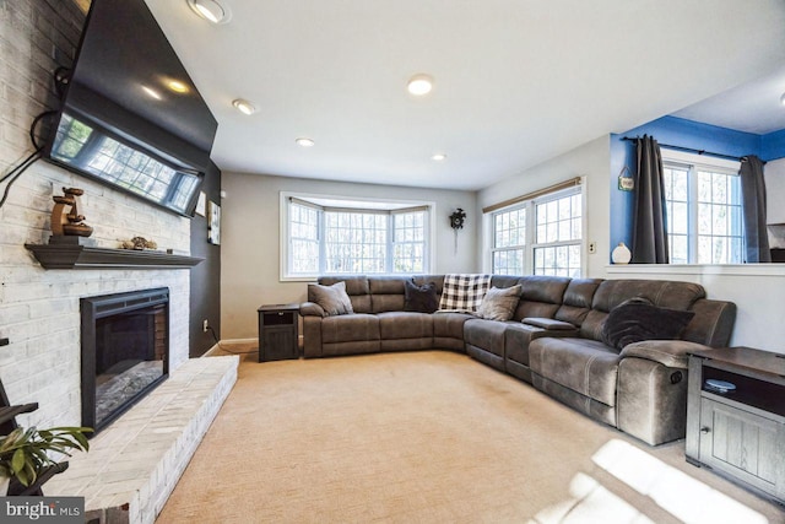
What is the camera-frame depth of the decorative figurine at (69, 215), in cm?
128.1
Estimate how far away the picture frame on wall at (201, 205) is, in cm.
335.0
